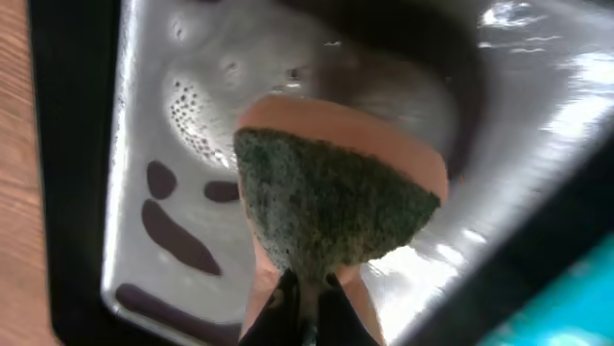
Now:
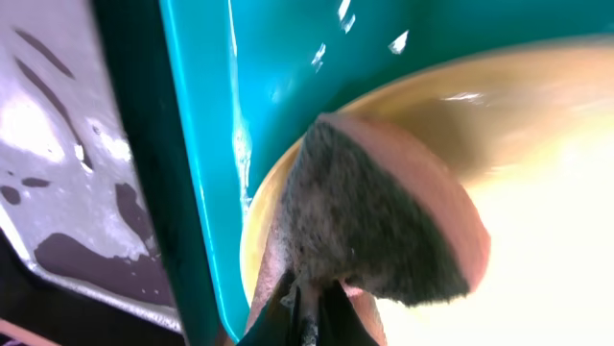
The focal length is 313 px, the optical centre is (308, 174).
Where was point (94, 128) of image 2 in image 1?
hidden
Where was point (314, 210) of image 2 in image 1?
moved
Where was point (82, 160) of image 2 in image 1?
hidden
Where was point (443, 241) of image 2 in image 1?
moved
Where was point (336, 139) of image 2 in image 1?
moved
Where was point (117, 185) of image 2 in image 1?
hidden
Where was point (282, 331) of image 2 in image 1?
on the gripper
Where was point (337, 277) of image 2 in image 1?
on the gripper
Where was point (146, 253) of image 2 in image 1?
hidden
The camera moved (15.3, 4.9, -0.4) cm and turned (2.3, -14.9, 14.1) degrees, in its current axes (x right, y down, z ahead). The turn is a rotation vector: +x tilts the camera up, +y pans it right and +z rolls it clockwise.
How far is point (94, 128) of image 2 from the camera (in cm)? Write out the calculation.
Match in image 1: hidden, so can't triangulate
Depth by eye ~ 14.1 cm
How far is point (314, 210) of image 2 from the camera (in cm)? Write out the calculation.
Match in image 1: it moved, so can't triangulate
Depth by eye ~ 8.8 cm
